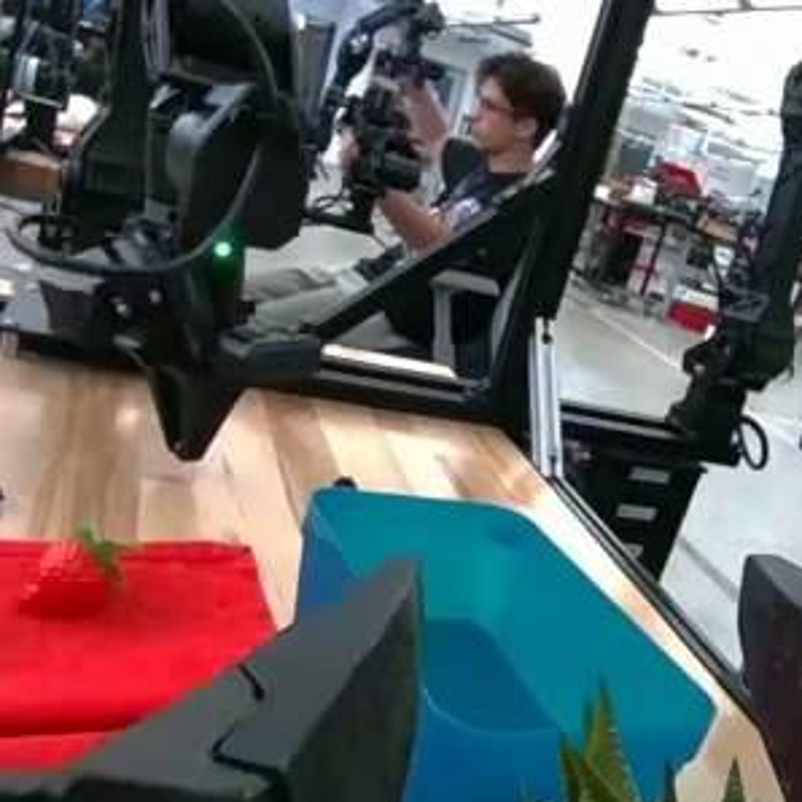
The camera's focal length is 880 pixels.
How wide is the strawberry where the fingers would close on it, in cm? A rough figure will do.
Answer:
4cm
What depth does the camera see the strawberry at, in cm? A rough figure will do.
Answer:
39cm
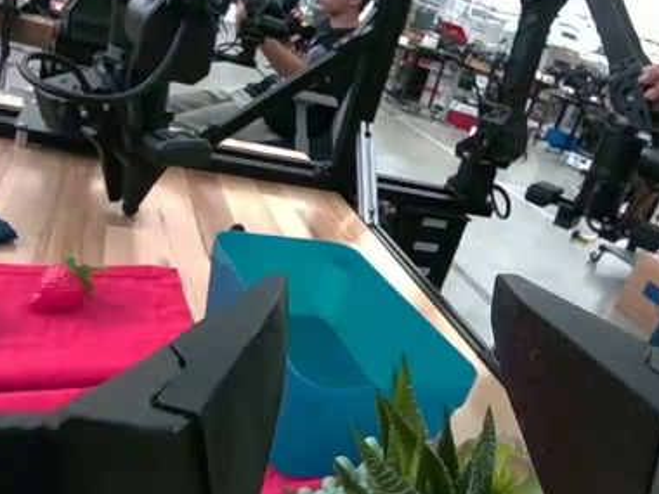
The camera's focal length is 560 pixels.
What depth does the camera see the strawberry at, in cm? A rough figure will do.
Answer:
39cm
